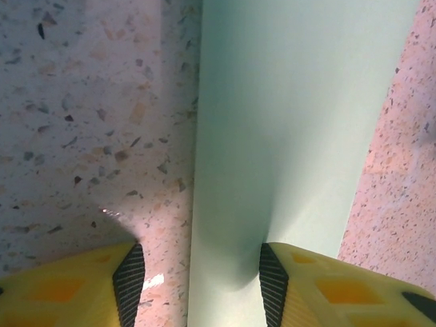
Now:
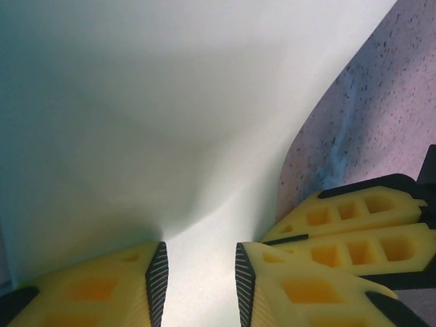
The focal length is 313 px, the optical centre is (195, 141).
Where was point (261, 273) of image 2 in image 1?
on the gripper
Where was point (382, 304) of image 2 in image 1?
on the gripper
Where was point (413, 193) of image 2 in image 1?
out of view
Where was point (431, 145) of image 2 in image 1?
out of view
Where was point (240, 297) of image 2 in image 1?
on the gripper
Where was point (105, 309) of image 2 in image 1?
on the gripper
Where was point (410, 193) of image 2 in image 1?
out of view
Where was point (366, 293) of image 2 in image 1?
on the gripper
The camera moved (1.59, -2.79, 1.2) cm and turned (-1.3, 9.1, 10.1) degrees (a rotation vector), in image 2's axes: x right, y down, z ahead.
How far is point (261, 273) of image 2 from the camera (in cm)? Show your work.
Same point in image 1: it moves with the camera, so can't triangulate
Depth by eye ≈ 6.8 cm
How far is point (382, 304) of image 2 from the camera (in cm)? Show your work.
Same point in image 1: it moves with the camera, so can't triangulate
Depth by eye ≈ 5.7 cm
